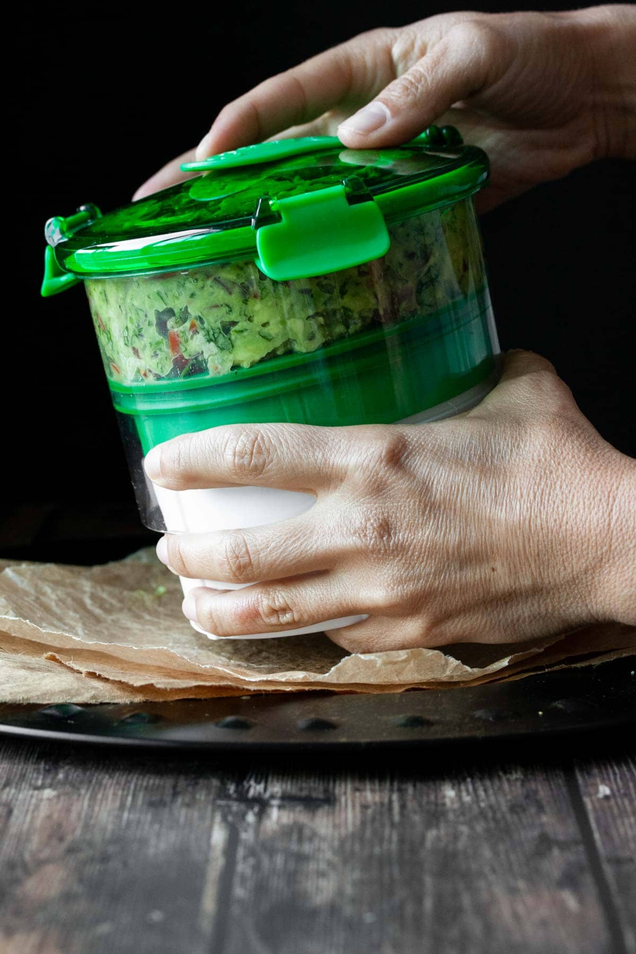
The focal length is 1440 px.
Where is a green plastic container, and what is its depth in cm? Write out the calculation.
Location: (286, 302)
Endpoints: (103, 360), (477, 241)
Apparent size = sqrt((477 - 103)^2 + (360 - 241)^2) = 392 px
Real size ≈ 12.7 cm
Distance = focal length * real size / apparent size = 1440 * 12.7 / 392 = 46.7 cm
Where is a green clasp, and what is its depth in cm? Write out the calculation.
Location: (318, 232)
Endpoints: (256, 244), (383, 219)
Apparent size = sqrt((383 - 256)^2 + (244 - 219)^2) = 129 px
Real size ≈ 4.0 cm
Distance = focal length * real size / apparent size = 1440 * 4.0 / 129 = 44.7 cm
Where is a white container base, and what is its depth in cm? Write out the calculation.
Location: (270, 510)
Endpoints: (181, 576), (496, 381)
Apparent size = sqrt((496 - 181)^2 + (576 - 381)^2) = 370 px
Real size ≈ 12.4 cm
Distance = focal length * real size / apparent size = 1440 * 12.4 / 370 = 48.3 cm
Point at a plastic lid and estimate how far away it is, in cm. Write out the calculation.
Location: (271, 210)
Endpoints: (50, 256), (484, 164)
Apparent size = sqrt((484 - 50)^2 + (256 - 164)^2) = 444 px
Real size ≈ 14.1 cm
Distance = focal length * real size / apparent size = 1440 * 14.1 / 444 = 45.7 cm
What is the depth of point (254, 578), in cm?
47.1
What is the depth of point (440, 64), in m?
0.546
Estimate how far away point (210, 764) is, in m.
0.429
